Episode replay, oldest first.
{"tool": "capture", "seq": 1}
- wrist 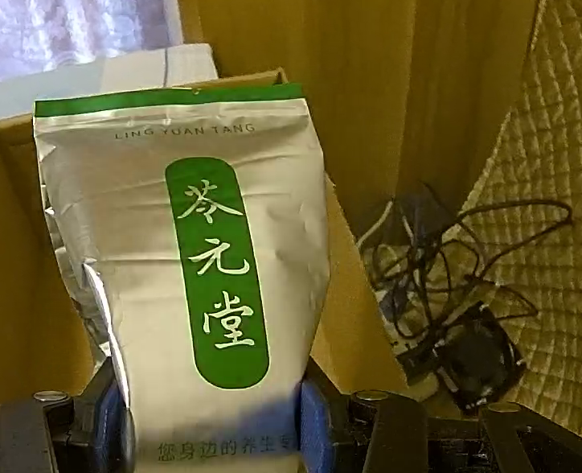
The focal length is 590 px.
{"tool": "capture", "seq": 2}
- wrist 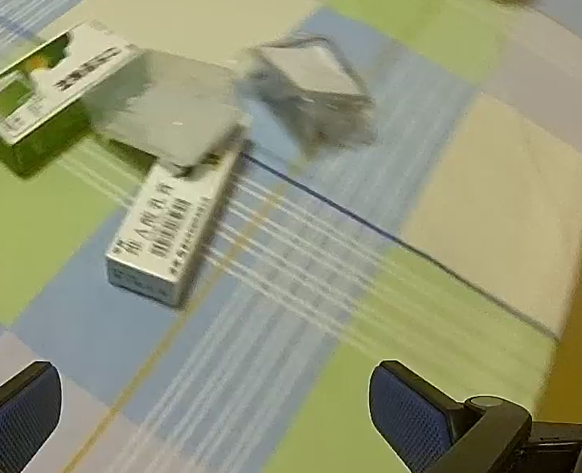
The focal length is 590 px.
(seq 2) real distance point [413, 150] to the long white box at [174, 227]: 183 mm
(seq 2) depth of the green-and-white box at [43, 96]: 328 mm
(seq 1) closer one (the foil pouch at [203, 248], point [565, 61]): the foil pouch at [203, 248]
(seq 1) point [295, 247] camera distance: 124 mm
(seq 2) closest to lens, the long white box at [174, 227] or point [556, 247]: the long white box at [174, 227]
